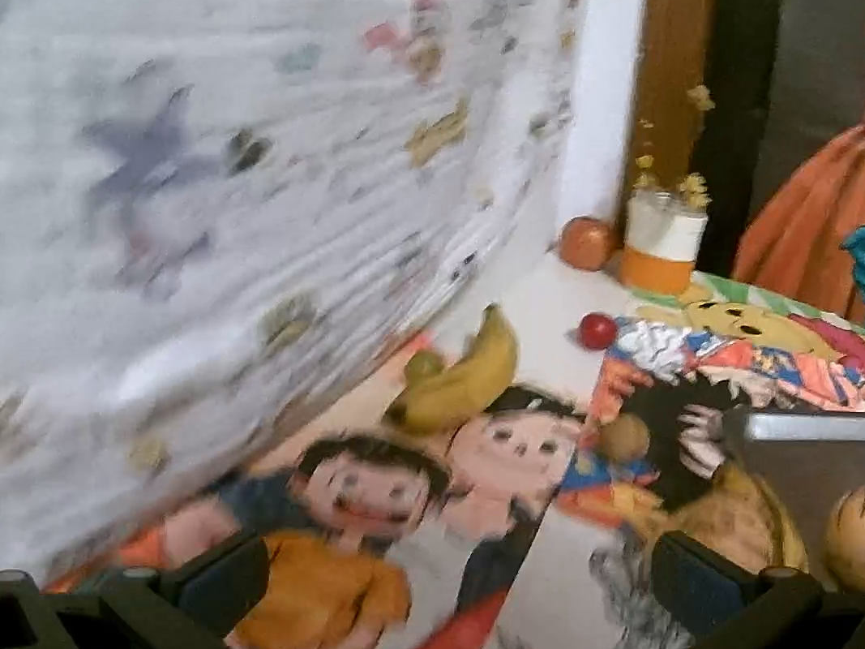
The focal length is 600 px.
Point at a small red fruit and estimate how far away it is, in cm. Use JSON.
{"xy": [596, 331], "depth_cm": 46.6}
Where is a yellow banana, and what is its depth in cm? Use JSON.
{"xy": [438, 404], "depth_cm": 32.2}
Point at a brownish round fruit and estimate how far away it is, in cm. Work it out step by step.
Location: (586, 243)
Endpoints: (560, 238), (614, 249)
Size in pixels = √((614 - 560)² + (249 - 238)²) = 55 px
Physical size ≈ 6.2 cm
Distance from the camera = focal length · physical size / size in pixels = 600 · 6.2 / 55 = 67.6 cm
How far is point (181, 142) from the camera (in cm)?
15.9
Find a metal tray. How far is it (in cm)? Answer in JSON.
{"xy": [811, 459], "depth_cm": 35.5}
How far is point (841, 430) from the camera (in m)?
0.380
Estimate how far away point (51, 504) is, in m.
0.154
